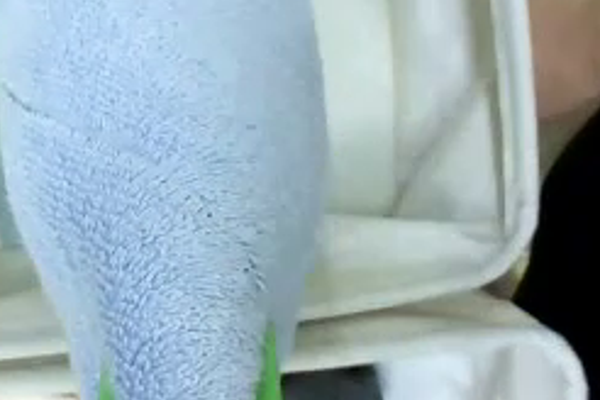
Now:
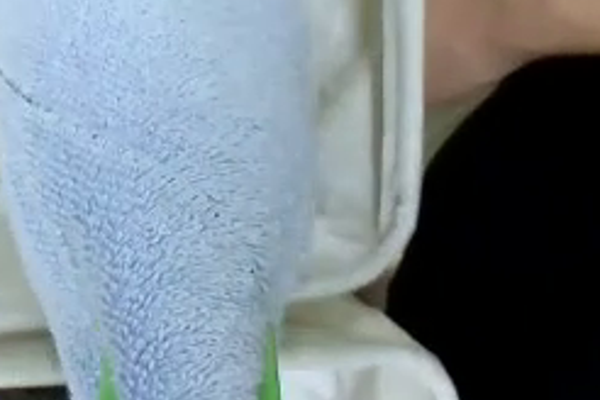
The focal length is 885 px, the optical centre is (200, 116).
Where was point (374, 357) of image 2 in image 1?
[507, 342]
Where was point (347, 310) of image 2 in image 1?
[481, 302]
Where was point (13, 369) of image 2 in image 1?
hidden
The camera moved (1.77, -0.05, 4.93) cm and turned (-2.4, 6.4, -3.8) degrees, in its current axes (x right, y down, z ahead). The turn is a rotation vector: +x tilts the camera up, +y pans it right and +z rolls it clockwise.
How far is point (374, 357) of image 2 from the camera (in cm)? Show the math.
In image 1: (507, 342)
Lens distortion: too large to triangulate
Depth by eye ≈ 25.8 cm
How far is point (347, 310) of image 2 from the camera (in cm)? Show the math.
In image 1: (481, 302)
Lens distortion: too large to triangulate
Depth by eye ≈ 27.2 cm
